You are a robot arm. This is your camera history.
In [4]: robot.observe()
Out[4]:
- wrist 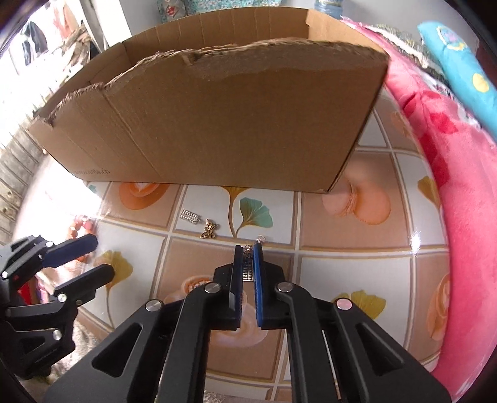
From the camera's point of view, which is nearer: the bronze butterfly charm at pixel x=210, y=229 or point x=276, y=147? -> Point x=276, y=147
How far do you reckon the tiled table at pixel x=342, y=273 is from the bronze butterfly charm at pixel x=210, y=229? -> 10.0 cm
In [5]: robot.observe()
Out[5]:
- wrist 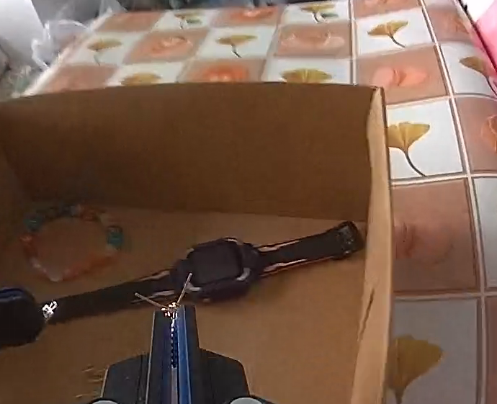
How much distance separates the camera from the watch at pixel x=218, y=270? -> 28.1 cm
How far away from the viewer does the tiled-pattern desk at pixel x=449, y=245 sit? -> 27.7 cm
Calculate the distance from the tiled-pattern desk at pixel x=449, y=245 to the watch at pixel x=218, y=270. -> 15.6 cm
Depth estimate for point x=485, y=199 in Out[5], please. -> 28.9 cm
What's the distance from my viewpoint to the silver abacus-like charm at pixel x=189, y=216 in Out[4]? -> 14.6 cm
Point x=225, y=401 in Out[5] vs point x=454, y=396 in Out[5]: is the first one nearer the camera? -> Yes
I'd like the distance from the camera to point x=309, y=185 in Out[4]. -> 13.4 cm
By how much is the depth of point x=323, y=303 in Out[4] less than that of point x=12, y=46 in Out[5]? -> 154.7 cm
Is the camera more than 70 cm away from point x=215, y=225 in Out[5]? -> No
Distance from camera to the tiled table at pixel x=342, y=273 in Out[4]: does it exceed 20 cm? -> No
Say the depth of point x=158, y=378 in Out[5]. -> 8.6 cm
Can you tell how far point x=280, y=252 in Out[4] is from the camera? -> 12.8 cm
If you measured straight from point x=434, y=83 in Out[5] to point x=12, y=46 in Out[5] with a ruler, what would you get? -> 178.5 cm
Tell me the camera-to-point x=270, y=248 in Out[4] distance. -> 12.9 cm
